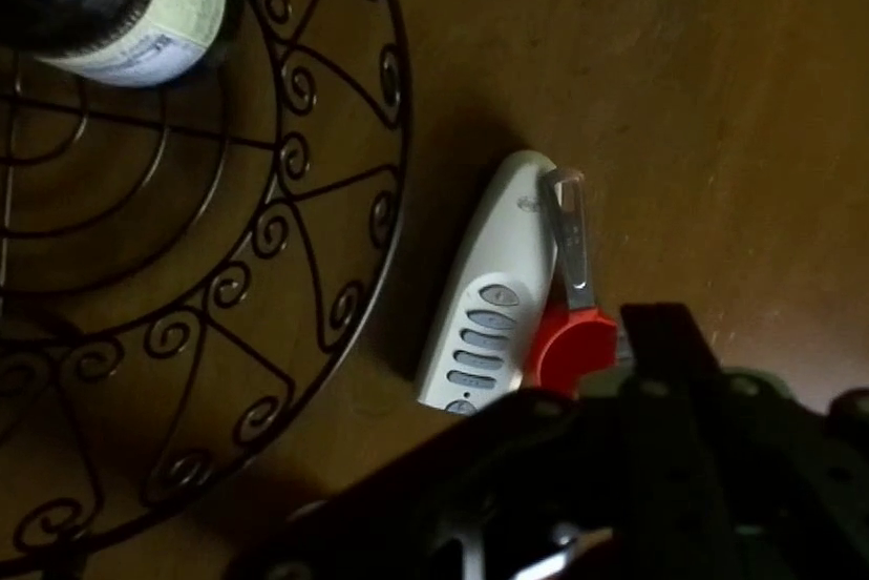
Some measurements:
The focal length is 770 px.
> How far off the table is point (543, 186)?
2.2 cm
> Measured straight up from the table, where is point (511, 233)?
1.9 cm
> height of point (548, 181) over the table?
2.4 cm
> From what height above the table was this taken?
36.4 cm
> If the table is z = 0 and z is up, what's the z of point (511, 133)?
0.0 cm
